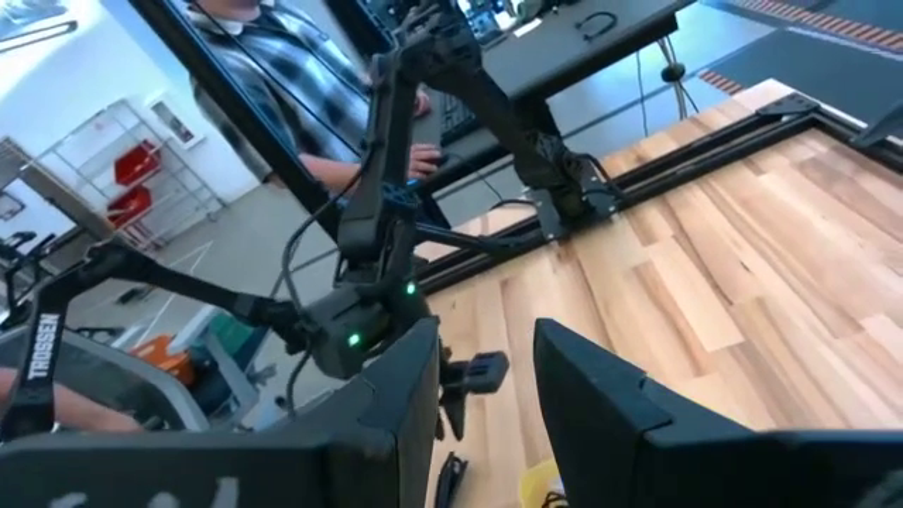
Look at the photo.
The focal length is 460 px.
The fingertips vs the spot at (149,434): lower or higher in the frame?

Higher

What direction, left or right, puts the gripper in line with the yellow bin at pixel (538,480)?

Right

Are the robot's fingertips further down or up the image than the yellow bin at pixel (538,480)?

Up

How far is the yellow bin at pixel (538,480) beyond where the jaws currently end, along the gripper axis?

Approximately 266 mm

